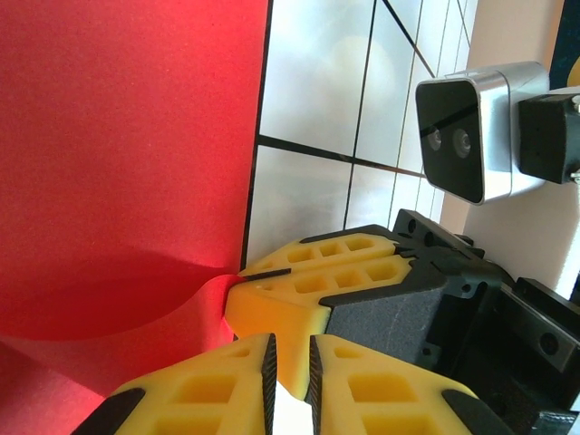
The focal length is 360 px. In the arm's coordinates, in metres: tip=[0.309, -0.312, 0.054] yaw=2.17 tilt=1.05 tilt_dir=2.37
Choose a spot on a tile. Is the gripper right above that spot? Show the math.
Tile: pixel (301, 189)
Where the gripper would land: (187, 310)
Offset right in the picture ~ 0.079 m
Offset up in the picture ~ 0.024 m
Picture right, in the arm's axes = (cos(yaw), sin(yaw)) = (cos(2.17), sin(2.17)) = (-0.564, 0.826)
Picture up, in the arm's axes = (-sin(yaw), cos(yaw)) = (-0.826, -0.564)
Move = offset right * picture right + offset up * picture up = 0.079 * (-0.564, 0.826) + 0.024 * (-0.826, -0.564) = (-0.064, 0.052) m
Target = tip + move = (0.309, -0.312) + (-0.064, 0.052) = (0.245, -0.260) m
Distance to move = sqrt((-0.064)**2 + 0.052**2) = 0.082 m
Lined up (within 0.02 m)? 0.082 >= 0.02, so no
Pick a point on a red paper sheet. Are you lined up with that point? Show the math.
Red paper sheet: pixel (130, 95)
Where the gripper would land: (187, 310)
Offset right in the picture ~ -0.008 m
Offset up in the picture ~ 0.064 m
Picture right, in the arm's axes = (cos(yaw), sin(yaw)) = (cos(2.17), sin(2.17)) = (-0.564, 0.826)
Picture up, in the arm's axes = (-sin(yaw), cos(yaw)) = (-0.826, -0.564)
Move = offset right * picture right + offset up * picture up = -0.008 * (-0.564, 0.826) + 0.064 * (-0.826, -0.564) = (-0.048, -0.043) m
Target = tip + move = (0.309, -0.312) + (-0.048, -0.043) = (0.261, -0.355) m
Distance to move = sqrt((-0.048)**2 + (-0.043)**2) = 0.064 m
Lined up (within 0.02 m)? 0.064 >= 0.02, so no
